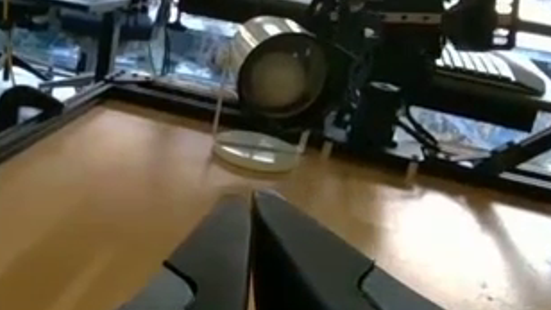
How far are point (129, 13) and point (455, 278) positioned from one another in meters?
2.219

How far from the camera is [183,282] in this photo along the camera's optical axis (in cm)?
6.9

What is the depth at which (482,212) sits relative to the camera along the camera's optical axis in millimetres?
715

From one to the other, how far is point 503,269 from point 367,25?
270 millimetres

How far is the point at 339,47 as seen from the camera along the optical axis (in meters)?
0.642

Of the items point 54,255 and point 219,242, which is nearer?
point 219,242

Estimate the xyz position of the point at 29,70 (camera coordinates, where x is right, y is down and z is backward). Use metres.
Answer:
(-1.535, -0.521, -3.406)

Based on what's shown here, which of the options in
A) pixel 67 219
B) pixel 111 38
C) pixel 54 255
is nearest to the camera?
pixel 54 255

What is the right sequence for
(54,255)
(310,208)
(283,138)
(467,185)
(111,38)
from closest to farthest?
1. (54,255)
2. (310,208)
3. (283,138)
4. (467,185)
5. (111,38)

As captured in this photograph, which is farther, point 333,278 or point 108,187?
point 108,187

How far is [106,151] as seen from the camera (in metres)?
0.630

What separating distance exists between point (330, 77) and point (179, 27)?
0.670 metres

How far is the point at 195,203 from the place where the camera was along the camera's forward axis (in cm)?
56.3

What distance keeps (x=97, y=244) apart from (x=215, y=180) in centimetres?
19.7

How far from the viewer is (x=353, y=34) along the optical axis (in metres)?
0.643

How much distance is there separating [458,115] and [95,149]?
710 mm

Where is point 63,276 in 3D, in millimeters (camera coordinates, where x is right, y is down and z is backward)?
(-152, 88, -404)

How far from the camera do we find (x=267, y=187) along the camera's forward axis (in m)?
0.640

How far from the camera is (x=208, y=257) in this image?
76mm

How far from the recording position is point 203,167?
65.5 cm

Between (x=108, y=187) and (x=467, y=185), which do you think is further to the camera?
(x=467, y=185)

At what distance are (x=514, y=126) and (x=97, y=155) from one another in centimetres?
77.3

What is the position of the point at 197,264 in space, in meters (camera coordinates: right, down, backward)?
(-0.010, 0.014, -0.074)
